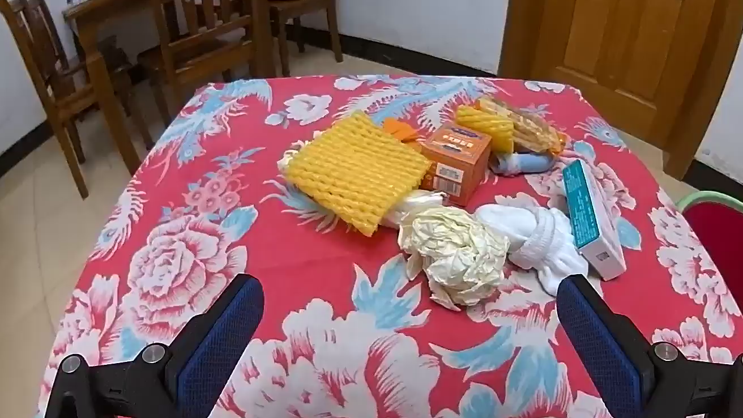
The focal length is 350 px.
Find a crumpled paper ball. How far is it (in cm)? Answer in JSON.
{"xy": [456, 256], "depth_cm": 18.3}
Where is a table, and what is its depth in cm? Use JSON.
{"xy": [320, 412], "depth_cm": 15.4}
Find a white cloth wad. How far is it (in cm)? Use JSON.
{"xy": [535, 242], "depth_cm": 21.1}
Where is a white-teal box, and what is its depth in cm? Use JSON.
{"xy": [592, 220], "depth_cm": 21.6}
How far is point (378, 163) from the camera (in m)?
0.246
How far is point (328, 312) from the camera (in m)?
0.204
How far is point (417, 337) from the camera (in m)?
0.194
